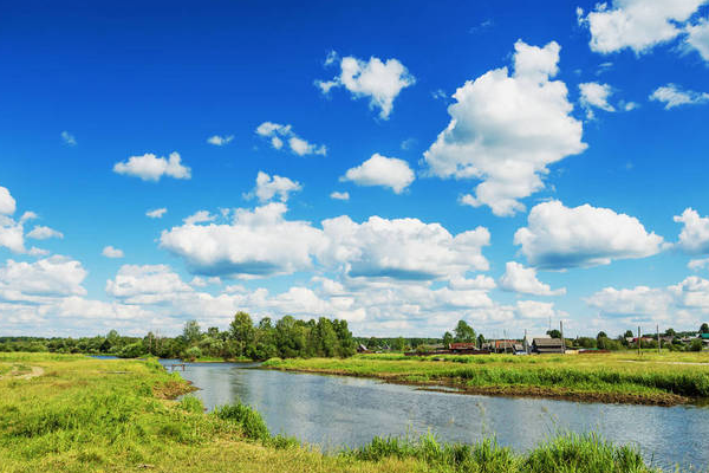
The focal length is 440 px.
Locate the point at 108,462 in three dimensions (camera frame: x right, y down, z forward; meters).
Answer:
(-7.96, 7.31, 14.15)

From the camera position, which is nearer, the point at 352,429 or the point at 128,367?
the point at 352,429

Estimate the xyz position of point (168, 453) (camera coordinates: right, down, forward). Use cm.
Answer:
(-671, 782, 1580)

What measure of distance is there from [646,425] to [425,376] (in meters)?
35.9

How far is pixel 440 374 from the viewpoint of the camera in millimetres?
62750

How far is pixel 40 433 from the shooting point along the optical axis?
686 inches

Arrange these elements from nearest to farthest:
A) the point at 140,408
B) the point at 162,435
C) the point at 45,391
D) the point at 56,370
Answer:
the point at 162,435 < the point at 140,408 < the point at 45,391 < the point at 56,370

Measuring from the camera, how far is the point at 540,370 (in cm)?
5234

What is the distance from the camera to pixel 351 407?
3800cm

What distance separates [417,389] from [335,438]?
96.6 feet

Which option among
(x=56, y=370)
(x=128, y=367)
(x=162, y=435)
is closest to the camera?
(x=162, y=435)

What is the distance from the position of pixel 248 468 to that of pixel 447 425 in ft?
63.7

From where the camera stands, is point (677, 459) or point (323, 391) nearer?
point (677, 459)

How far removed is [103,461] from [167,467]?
2250mm

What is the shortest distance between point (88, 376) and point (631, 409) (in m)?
49.3

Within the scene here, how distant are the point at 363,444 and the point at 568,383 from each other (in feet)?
109

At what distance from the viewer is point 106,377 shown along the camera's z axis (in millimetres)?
42375

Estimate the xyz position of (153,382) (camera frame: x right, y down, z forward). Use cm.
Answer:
(-2087, 1512, 4538)

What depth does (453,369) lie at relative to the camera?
63.4 m

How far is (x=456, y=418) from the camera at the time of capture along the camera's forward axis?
3234 cm

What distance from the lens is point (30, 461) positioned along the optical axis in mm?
13633

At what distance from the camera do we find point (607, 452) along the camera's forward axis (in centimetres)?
1450
